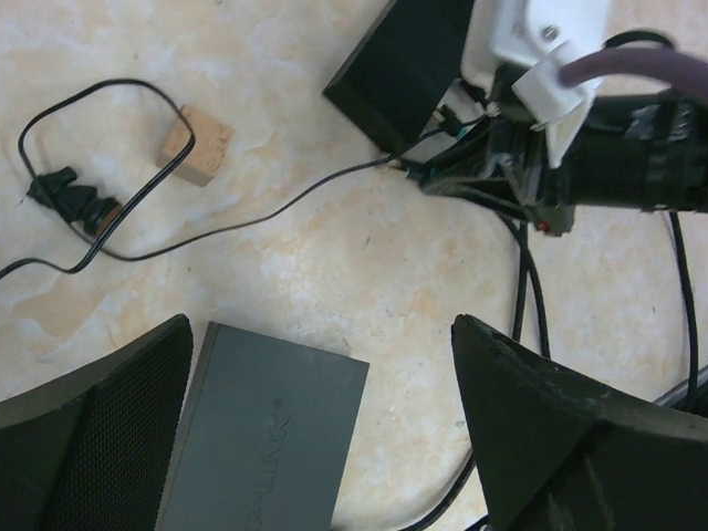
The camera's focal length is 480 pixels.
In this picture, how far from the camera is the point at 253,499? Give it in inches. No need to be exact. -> 10 inches
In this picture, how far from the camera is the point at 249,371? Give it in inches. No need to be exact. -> 10 inches
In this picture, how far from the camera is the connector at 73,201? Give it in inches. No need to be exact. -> 9 inches
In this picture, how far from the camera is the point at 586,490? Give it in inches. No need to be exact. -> 3 inches
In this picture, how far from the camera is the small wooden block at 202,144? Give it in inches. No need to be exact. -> 10 inches
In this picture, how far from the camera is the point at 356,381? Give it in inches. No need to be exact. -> 12 inches
